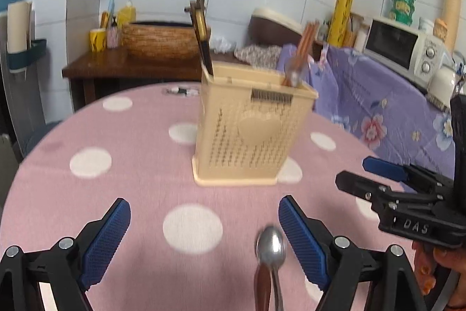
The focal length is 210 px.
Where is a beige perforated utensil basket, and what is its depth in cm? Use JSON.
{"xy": [251, 118], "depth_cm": 24.2}
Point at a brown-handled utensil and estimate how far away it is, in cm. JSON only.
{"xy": [263, 285], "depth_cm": 17.8}
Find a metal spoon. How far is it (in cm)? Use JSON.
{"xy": [271, 244], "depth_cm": 21.2}
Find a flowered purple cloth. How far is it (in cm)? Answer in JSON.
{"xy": [362, 96], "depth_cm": 77.5}
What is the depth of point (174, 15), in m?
1.01
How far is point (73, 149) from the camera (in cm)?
31.6
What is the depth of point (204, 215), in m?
0.26
